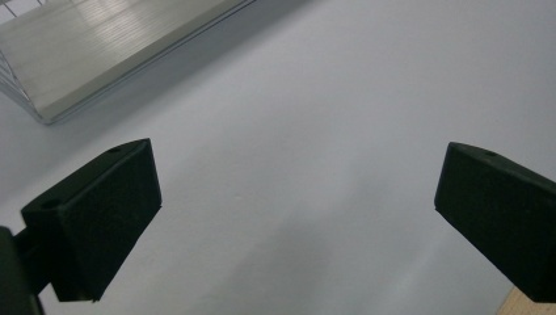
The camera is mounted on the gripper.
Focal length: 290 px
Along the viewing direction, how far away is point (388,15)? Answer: 238 mm.
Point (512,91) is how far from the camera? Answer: 184 mm.
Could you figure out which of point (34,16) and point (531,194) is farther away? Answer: Point (34,16).
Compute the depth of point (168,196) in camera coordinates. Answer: 166 mm.
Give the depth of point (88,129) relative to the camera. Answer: 203 mm.
